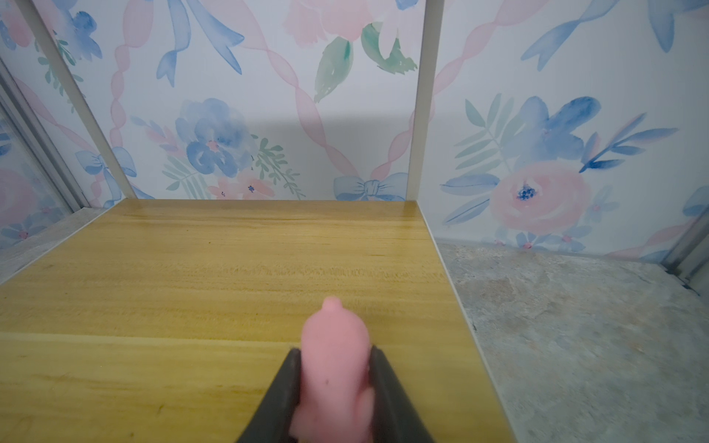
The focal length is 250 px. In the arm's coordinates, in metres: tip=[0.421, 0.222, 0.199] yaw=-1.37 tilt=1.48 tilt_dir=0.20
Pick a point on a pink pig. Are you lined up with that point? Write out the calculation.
Pink pig: pixel (336, 408)
Going straight down, the gripper lands at: (332, 362)
Offset right in the image: about 0.001 m
Offset up in the image: about -0.017 m
Image right, in the arm's axes = (cos(yaw), sin(yaw)) = (cos(-1.37), sin(-1.37)) = (0.199, -0.980)
Image up, in the arm's axes = (-sin(yaw), cos(yaw)) = (0.980, 0.199)
Move = offset right * image right + offset up * image up = 0.001 * (0.199, -0.980) + (-0.017) * (0.980, 0.199) = (-0.016, -0.004) m
Target = tip + move = (0.421, 0.222) + (-0.016, -0.004) = (0.405, 0.218) m
Length of the move = sqrt((-0.016)^2 + (-0.004)^2) = 0.016 m
Lined up (within 0.02 m)? 0.016 < 0.02, so yes
